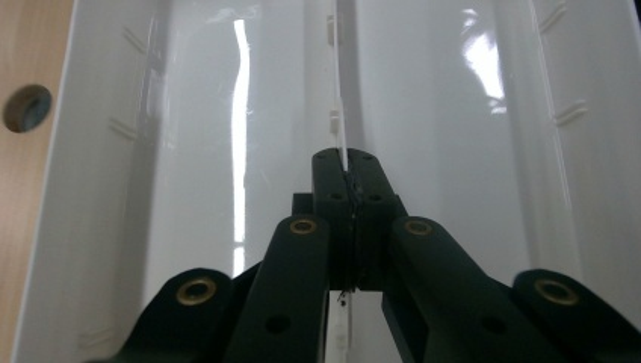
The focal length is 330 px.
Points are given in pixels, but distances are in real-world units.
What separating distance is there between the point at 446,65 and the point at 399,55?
0.092 ft

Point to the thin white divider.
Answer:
[342,135]

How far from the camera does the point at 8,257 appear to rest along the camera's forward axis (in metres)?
0.27

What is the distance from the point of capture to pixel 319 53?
0.656 feet

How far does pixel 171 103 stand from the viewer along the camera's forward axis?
0.680 ft

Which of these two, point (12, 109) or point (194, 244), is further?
point (12, 109)

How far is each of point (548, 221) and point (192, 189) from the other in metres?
0.20

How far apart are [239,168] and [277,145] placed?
0.085 feet

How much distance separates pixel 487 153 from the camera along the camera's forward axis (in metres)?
0.18

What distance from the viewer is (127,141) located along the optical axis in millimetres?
187

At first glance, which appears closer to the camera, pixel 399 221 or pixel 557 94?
pixel 399 221

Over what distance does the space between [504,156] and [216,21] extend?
0.641ft

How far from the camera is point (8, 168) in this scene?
289 mm

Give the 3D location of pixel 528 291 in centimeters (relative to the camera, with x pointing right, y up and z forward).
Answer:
(3.9, -2.1, 6.1)

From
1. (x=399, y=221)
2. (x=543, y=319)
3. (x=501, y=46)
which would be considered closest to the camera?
(x=543, y=319)

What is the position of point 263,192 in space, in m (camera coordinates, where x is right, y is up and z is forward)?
(-0.032, -0.006, 0.188)

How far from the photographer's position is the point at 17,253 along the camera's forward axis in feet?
0.88

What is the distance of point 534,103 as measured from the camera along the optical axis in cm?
17.8
